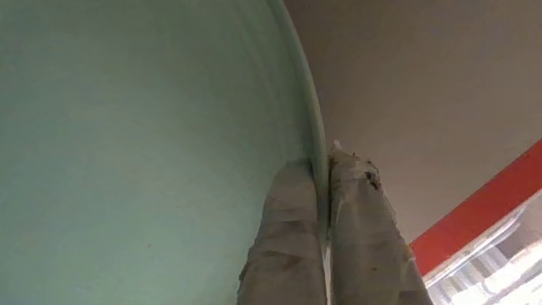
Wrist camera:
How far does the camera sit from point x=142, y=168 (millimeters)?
169 mm.
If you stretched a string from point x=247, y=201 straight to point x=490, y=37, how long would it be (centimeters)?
7.9 cm.
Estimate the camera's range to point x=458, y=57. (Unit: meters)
0.131 m.
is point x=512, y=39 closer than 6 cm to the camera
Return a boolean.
False
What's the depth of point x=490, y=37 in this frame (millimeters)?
126 mm.
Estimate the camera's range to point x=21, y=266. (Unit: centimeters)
18.1 cm.
